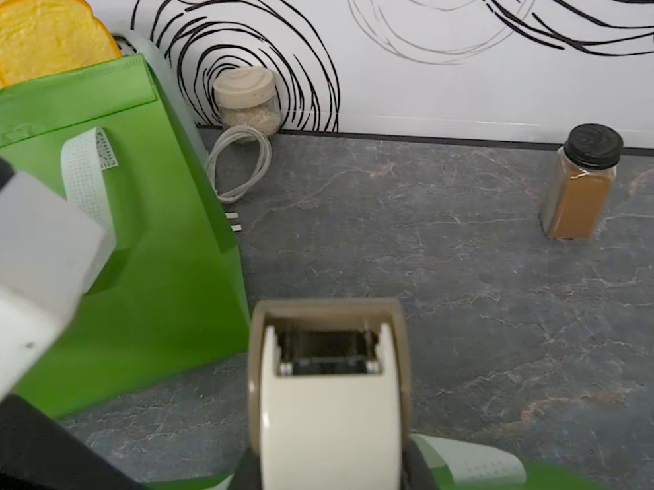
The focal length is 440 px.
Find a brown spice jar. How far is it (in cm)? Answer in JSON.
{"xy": [582, 181], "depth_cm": 38.8}
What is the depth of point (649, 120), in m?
0.506
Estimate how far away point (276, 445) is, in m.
0.073
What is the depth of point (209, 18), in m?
0.579
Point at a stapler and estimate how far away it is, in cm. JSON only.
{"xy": [328, 420], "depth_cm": 7.3}
